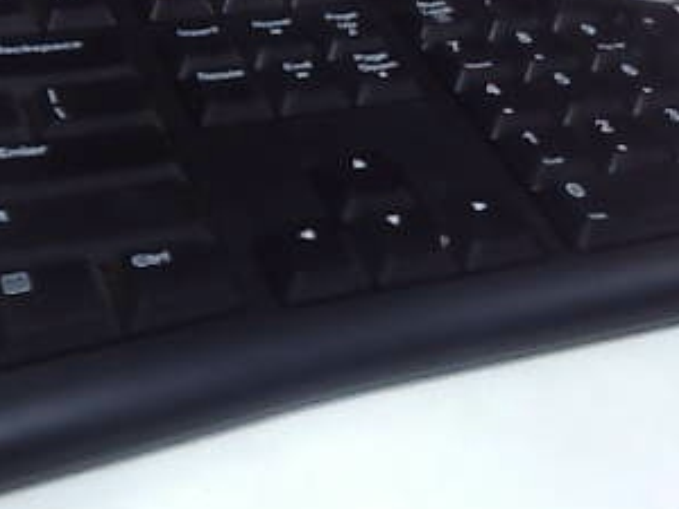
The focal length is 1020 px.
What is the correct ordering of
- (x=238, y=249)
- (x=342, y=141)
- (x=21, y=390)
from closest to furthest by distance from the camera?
1. (x=21, y=390)
2. (x=238, y=249)
3. (x=342, y=141)

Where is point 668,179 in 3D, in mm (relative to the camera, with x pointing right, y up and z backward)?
(69, 15, -223)

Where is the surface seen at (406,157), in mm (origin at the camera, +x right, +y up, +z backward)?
(14, 20, -216)

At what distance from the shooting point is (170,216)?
0.19 meters

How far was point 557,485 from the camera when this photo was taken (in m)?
0.18

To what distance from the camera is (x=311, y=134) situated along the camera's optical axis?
0.22 m

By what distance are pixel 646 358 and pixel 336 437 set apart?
6.7cm

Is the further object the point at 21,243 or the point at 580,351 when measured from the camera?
the point at 580,351

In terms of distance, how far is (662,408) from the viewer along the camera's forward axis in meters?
0.20

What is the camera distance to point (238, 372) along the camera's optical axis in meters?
0.18

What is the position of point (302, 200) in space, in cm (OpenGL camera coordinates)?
(-0.7, 1.1, -20.1)

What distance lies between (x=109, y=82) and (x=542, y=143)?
0.307ft

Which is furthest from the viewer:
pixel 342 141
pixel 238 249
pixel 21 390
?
pixel 342 141

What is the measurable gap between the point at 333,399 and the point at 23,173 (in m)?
0.07

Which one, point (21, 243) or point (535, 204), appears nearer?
point (21, 243)

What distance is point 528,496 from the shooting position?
0.18 m

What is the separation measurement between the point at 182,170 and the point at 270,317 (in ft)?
0.13

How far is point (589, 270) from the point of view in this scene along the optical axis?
20.5 cm

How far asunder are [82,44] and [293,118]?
0.05m

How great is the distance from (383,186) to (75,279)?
65mm

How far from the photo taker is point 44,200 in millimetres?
191

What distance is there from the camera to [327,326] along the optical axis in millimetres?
184

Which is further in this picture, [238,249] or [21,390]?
[238,249]
